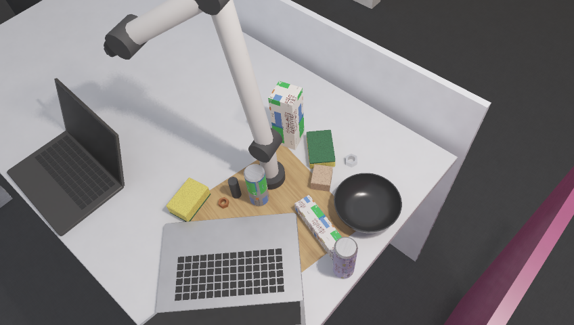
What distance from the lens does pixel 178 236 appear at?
117.8 cm

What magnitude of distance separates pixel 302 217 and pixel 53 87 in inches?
38.72

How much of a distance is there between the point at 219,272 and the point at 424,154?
65.4cm

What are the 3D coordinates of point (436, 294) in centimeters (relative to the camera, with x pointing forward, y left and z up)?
(188.2, -62.0, -55.0)

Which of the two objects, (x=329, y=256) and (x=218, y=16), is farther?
(x=329, y=256)

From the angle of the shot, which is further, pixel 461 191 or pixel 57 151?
pixel 461 191

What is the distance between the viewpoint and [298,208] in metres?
1.18

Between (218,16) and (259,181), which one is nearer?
(218,16)

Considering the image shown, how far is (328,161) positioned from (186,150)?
425 millimetres

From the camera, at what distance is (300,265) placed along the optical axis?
3.660ft

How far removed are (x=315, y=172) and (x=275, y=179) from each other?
11.1 cm

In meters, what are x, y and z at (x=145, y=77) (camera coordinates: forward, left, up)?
(1.529, 0.479, 0.287)

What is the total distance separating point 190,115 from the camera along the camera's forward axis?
1424 mm

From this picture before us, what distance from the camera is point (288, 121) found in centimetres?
122.3

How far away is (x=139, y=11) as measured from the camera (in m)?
1.73

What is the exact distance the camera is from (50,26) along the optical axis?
1711mm

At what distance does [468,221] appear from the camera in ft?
6.75
